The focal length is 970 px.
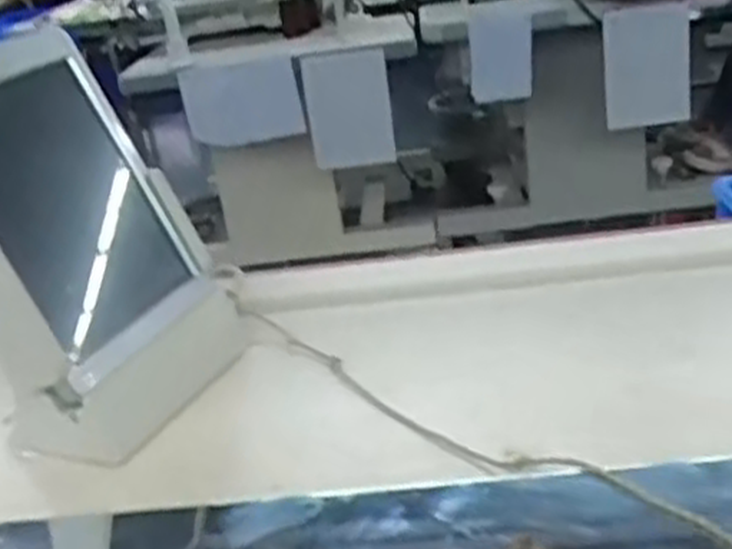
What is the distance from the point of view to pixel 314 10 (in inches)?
111.76

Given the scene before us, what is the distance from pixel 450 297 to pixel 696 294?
18.0 centimetres

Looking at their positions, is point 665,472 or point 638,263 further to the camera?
point 638,263

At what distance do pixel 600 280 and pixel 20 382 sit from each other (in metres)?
0.412

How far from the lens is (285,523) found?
495 mm

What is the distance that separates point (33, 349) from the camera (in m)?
0.575

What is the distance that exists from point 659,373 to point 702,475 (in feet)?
0.436

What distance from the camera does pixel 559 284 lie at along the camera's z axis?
72.2 centimetres

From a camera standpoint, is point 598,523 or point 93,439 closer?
point 598,523

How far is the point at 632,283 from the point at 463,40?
2.173 meters

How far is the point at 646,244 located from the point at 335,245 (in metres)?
2.191

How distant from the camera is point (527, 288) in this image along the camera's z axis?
0.731m

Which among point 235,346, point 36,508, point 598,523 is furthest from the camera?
point 235,346

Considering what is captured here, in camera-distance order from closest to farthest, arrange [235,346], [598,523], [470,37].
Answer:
[598,523] → [235,346] → [470,37]

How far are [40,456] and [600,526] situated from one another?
0.354m

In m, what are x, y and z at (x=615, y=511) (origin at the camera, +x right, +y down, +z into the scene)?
(0.119, 0.113, 0.459)

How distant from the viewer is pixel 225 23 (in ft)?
9.337

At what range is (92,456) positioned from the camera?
0.596m

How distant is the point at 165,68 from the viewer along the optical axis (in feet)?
8.536

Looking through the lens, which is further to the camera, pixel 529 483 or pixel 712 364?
pixel 712 364

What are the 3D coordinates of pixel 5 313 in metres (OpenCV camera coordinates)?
(-0.212, 0.023, 0.570)

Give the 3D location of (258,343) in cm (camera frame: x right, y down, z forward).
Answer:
(-7.9, 5.1, 71.1)

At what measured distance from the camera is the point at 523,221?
2.791m
